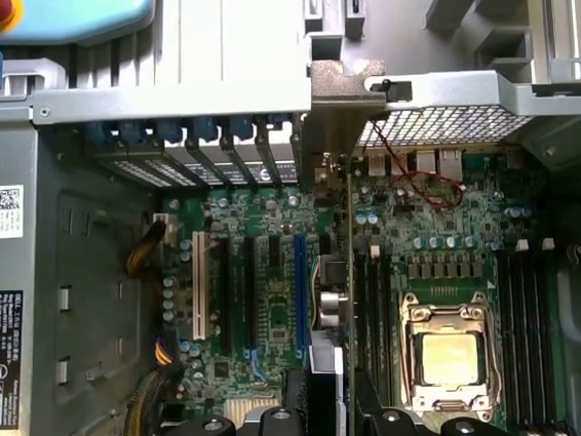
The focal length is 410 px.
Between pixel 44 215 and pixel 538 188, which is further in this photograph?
pixel 538 188

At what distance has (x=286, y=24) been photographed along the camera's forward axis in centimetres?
37.5

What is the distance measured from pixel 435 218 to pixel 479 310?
0.266ft

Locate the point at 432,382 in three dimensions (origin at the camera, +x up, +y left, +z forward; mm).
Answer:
(-129, -112, 310)

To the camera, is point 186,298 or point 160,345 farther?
point 186,298

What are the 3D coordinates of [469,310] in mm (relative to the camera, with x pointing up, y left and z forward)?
(-74, -143, 317)

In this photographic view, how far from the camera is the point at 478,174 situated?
33.3cm

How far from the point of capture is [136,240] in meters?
0.308

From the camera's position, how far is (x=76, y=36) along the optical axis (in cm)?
35.0

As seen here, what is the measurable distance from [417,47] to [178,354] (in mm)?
336

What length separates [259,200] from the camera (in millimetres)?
341

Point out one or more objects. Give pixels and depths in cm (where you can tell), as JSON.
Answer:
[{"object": "gpu", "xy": [326, 299]}, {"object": "processor socket", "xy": [450, 360], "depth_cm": 31.0}]

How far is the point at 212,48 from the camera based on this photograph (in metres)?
0.378

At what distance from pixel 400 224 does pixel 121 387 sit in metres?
0.243

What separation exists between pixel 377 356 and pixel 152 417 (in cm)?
17.1

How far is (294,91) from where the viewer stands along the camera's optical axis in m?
0.192

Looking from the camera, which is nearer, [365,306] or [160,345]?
[160,345]

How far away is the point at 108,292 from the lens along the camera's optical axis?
0.868ft
